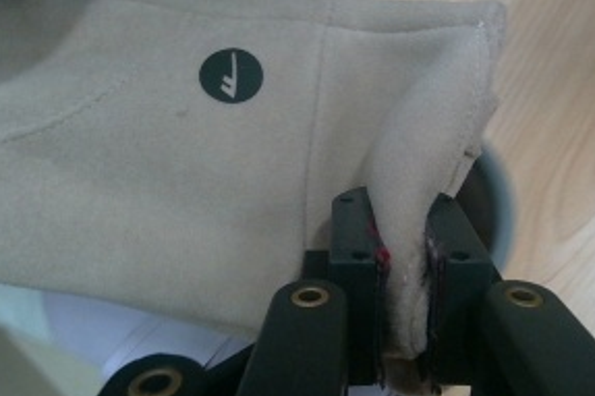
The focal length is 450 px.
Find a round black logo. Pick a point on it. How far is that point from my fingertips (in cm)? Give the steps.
Where the fingertips would meet: pixel (386, 241), depth: about 11.4 cm
Round black logo: pixel (231, 71), depth: about 14.3 cm
Forward = object depth - fingertip depth = 14.3 - 11.4 = 2.9 cm
Right of the fingertips: about -4.7 cm
Down from the fingertips: about -5.2 cm
Straight-line distance = sqrt(forward^2 + right^2 + down^2) = sqrt(2.9^2 + (-4.7)^2 + (-5.2)^2) = 7.6 cm
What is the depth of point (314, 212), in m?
0.115
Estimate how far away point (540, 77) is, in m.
0.239
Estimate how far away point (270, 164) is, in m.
0.124
